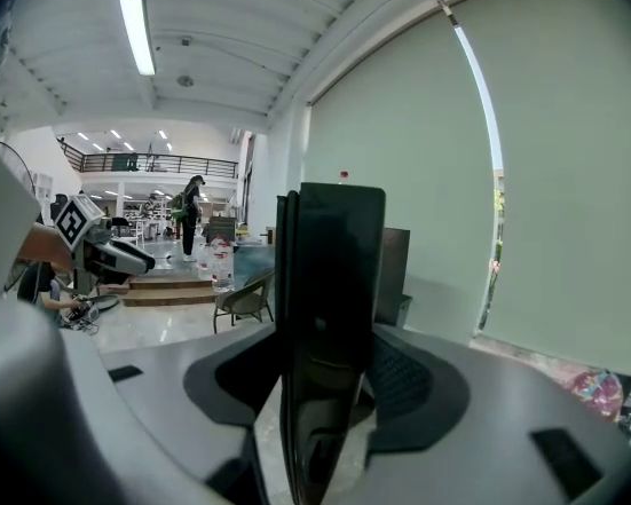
Along the camera's viewing axis, the surface at (x=371, y=119) is 1.0 m out.
Measured from the camera, the farther of the surface at (x=174, y=149) and the surface at (x=168, y=309) is the surface at (x=174, y=149).
Comparing the surface at (x=309, y=108) and the surface at (x=262, y=152), the more distant object is the surface at (x=262, y=152).
Between the surface at (x=282, y=258) and the surface at (x=219, y=285), the greater distance from the camera belongs to the surface at (x=219, y=285).
Measured point to point, the surface at (x=262, y=152) and the surface at (x=309, y=108) are 1.4 m apart.
